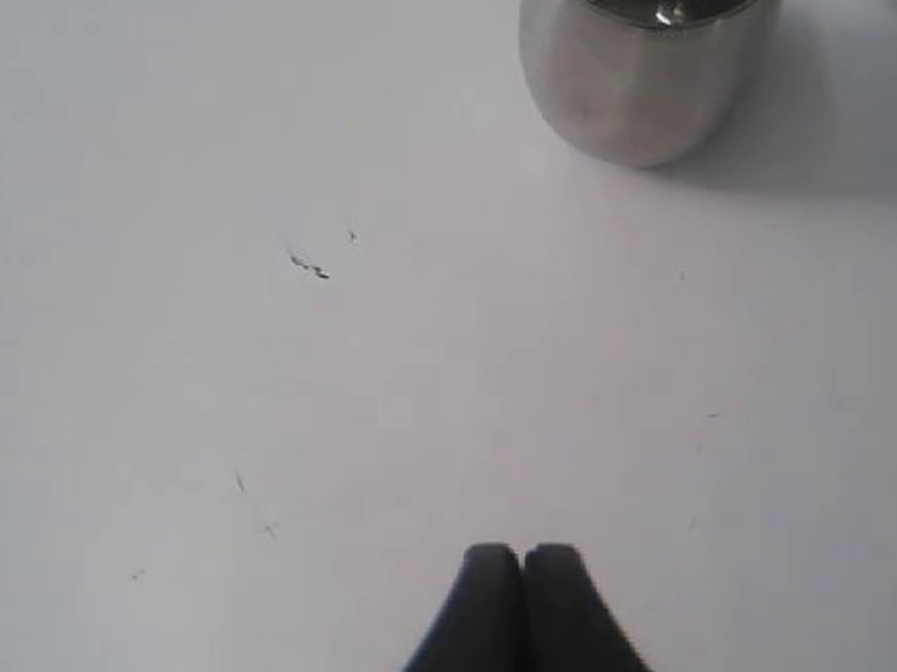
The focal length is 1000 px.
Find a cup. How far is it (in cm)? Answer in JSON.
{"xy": [652, 3], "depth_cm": 32.5}
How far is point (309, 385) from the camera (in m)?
0.30
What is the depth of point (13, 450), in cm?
29.0
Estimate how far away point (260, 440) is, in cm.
29.3
